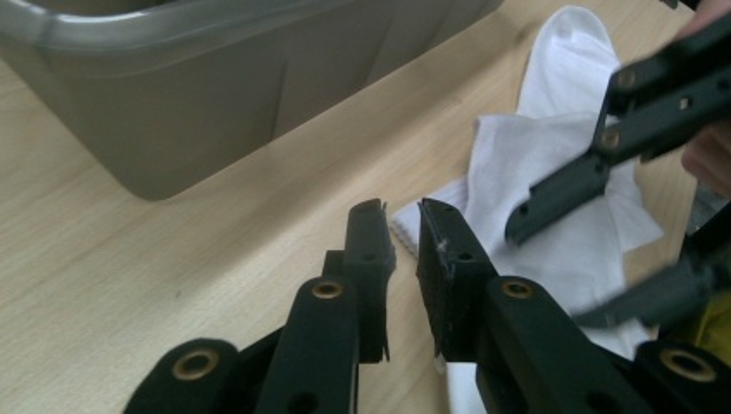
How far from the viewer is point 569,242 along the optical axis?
7.06 inches

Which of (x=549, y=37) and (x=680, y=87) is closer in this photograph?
(x=680, y=87)

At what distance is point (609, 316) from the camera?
101 millimetres

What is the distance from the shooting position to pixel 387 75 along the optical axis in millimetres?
207

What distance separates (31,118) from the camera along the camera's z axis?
13.9 cm

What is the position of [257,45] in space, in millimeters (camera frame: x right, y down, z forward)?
(-30, -46, 106)

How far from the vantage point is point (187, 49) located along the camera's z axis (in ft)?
0.257

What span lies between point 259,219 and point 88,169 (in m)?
0.064

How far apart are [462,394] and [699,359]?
0.075m

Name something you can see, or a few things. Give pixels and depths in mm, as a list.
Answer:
- bin (214,78): 104 mm

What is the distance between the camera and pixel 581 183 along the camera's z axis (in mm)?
117

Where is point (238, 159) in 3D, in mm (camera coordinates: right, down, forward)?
(-51, -19, 153)

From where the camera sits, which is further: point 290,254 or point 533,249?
point 533,249

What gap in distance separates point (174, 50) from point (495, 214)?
0.482ft

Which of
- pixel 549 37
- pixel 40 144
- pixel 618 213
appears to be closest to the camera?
pixel 40 144

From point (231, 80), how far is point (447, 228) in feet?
0.250

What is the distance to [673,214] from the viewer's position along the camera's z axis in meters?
0.226

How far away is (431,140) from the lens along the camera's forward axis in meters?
0.195
